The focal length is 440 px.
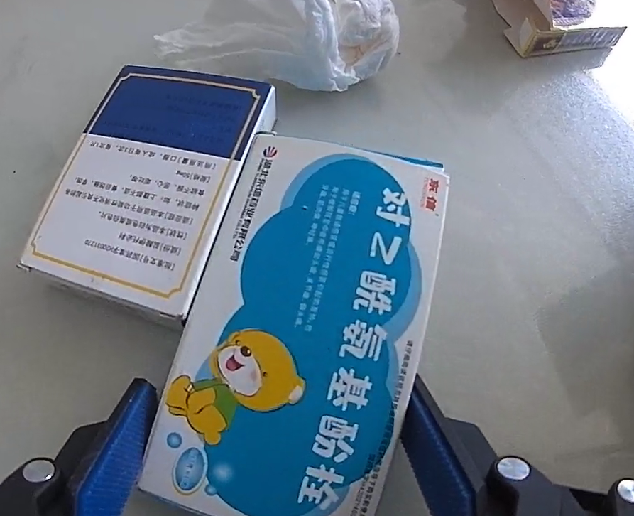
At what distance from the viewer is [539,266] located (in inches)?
5.71

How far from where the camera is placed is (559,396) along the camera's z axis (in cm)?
12.8

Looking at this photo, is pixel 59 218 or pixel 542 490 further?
pixel 59 218

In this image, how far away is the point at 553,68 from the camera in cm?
18.6

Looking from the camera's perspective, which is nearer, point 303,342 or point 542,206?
point 303,342

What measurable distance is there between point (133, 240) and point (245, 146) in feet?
0.144

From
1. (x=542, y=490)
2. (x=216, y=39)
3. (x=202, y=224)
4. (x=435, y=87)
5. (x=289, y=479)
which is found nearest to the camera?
(x=542, y=490)

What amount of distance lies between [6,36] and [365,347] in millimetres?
260

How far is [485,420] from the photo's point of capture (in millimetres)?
125

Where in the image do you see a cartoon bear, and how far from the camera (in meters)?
(262, 370), 0.107 meters

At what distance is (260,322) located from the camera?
0.111 metres

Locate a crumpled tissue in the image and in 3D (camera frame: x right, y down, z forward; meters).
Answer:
(317, 13), at (0.002, -0.084, 0.135)

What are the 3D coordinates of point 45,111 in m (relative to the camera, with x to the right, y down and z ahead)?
(-0.122, -0.068, 0.162)

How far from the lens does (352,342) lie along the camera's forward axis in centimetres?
11.0

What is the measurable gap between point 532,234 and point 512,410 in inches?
2.53

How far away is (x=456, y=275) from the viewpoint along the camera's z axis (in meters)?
0.142

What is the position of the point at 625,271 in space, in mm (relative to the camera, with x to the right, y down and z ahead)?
(128, 4, 147)

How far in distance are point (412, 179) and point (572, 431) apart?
0.102 meters

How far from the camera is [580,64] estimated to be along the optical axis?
0.190 m
